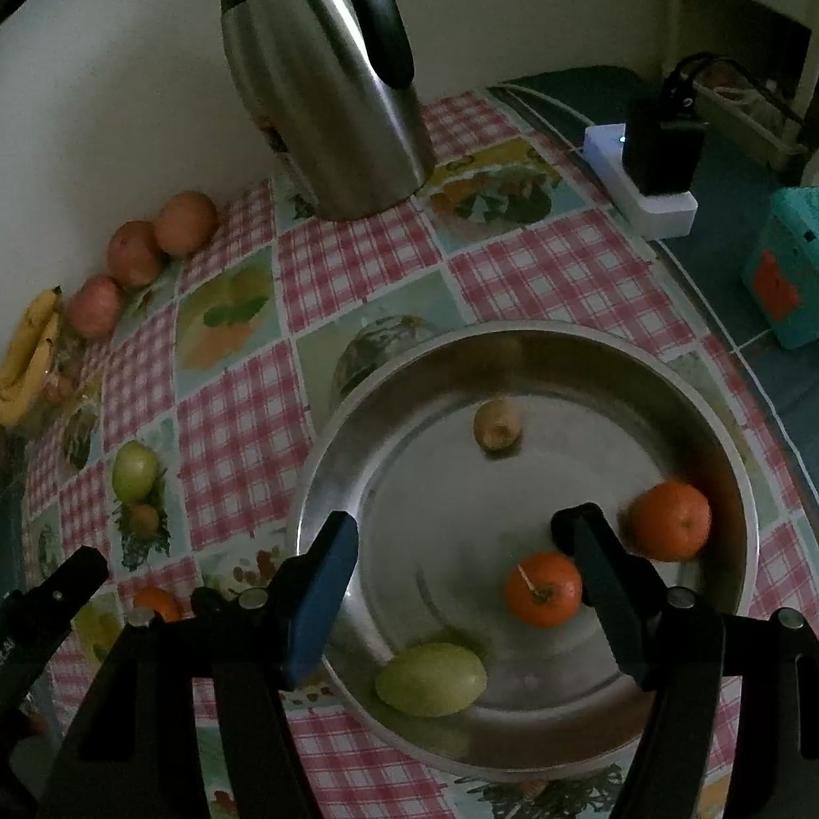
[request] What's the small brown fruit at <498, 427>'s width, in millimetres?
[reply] 26 mm
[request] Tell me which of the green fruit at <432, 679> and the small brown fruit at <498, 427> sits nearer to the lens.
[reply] the green fruit
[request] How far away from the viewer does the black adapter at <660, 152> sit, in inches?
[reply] 7.4 in
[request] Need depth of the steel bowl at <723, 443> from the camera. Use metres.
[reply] 0.166 m
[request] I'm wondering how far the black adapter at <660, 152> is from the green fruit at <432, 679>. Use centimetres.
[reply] 31.2 cm
